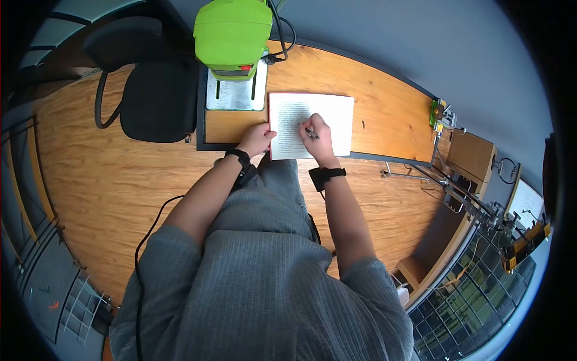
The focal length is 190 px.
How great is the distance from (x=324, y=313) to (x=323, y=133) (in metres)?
0.409

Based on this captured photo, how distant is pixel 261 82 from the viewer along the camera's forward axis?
1.572 feet

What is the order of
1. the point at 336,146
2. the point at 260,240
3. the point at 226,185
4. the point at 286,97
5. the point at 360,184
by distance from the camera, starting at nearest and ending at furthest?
the point at 260,240, the point at 226,185, the point at 286,97, the point at 336,146, the point at 360,184

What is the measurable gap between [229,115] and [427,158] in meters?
1.044

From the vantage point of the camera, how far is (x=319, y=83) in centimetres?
53.3

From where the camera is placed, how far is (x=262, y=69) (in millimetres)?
461

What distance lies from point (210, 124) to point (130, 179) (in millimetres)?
1423

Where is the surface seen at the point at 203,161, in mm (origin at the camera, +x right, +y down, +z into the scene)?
(-656, -173, 1572)

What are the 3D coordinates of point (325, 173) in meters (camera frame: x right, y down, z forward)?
(0.129, -0.019, 0.479)

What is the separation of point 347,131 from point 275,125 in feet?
0.846

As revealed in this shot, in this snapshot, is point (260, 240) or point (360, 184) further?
point (360, 184)

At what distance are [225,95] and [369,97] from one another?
51.3cm

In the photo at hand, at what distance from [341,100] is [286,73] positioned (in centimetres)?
20.2

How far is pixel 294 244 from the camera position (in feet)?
1.061

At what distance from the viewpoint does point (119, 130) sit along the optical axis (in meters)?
1.078

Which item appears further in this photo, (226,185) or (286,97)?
(286,97)

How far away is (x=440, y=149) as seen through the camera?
7.511 ft

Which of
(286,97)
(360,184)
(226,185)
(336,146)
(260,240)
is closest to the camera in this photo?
(260,240)

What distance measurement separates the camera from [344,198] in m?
0.412

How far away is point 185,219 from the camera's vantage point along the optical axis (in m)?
0.291

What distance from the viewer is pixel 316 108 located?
53.7 centimetres

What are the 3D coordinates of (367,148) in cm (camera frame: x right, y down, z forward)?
(36.6, -12.9, 67.4)

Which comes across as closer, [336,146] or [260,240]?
[260,240]
